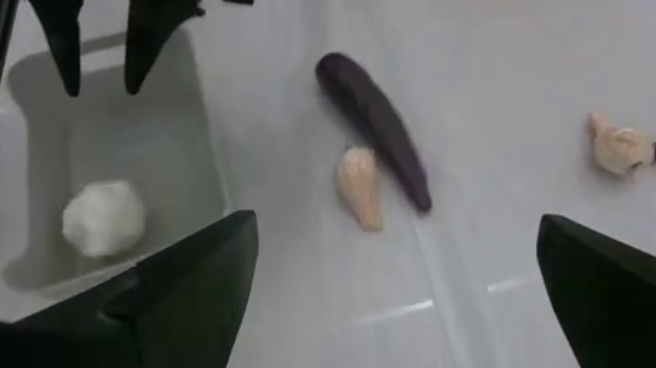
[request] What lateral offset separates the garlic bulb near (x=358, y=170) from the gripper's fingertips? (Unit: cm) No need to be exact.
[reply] About 1 centimeter to the left.
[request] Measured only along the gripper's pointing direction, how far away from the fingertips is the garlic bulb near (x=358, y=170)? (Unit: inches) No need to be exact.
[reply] Looks like 9 inches.
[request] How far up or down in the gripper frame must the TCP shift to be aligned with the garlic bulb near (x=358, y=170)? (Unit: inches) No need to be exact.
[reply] It's 3 inches down.
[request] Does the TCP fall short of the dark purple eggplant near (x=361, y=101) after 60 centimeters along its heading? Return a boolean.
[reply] False
